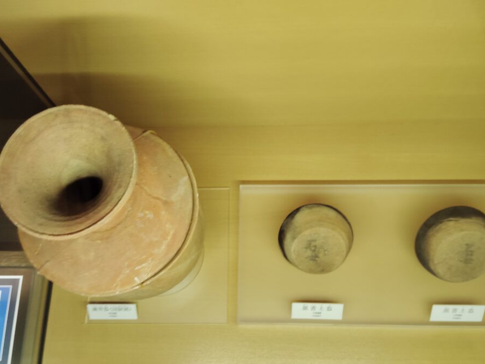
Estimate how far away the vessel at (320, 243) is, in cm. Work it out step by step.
Opposite edges: (277, 238), (353, 238)
True size: about 14.2 cm
Size in the image = 353 - 277 = 76 px
Focal length: about 450 px
Depth = focal length * true size / size in the image = 450 * 14.2 / 76 = 84.1 cm
